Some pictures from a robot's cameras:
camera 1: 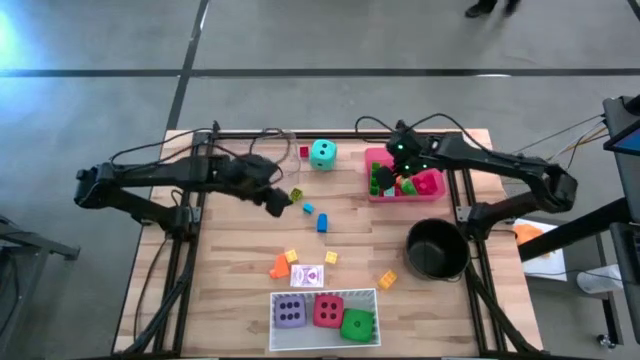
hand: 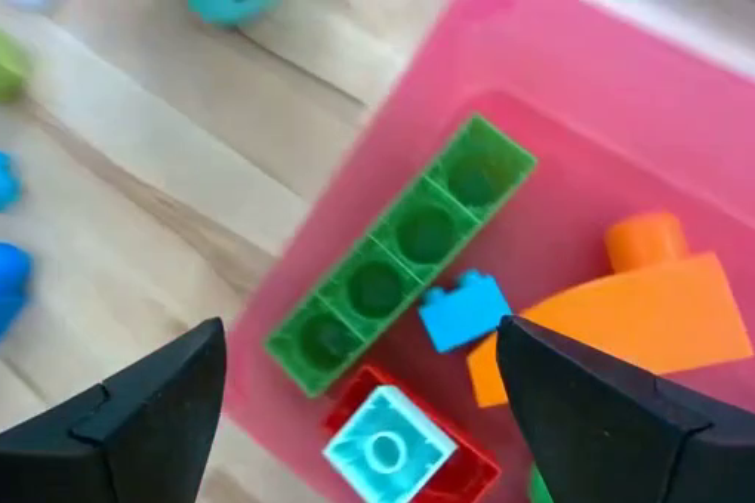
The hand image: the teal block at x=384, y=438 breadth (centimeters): 3.2
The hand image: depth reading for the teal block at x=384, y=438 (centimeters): 16.6
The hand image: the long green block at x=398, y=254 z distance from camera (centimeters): 19.6
